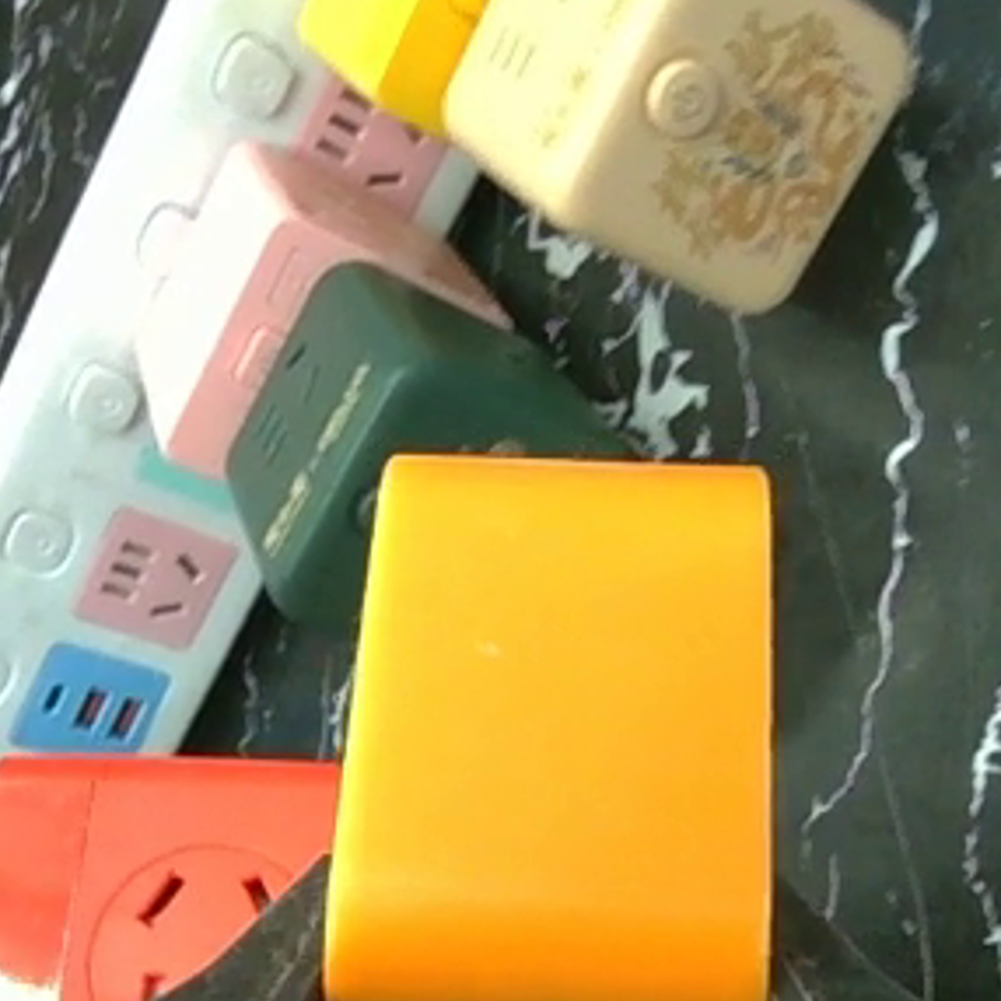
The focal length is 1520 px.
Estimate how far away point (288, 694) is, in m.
0.412
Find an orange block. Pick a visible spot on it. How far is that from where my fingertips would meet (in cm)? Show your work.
Where the fingertips would meet: pixel (543, 879), depth ≈ 14.9 cm
Orange block: pixel (554, 708), depth ≈ 11.2 cm
Forward = object depth − fingertip depth = 11.2 − 14.9 = -3.7 cm
Right of the fingertips ≈ 0.1 cm
Down from the fingertips ≈ -1.7 cm
Total distance = √(forward² + right² + down²) = √((-3.7)² + 0.1² + (-1.7)²) = 4.1 cm
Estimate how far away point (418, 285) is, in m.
0.314
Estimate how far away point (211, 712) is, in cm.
43.5
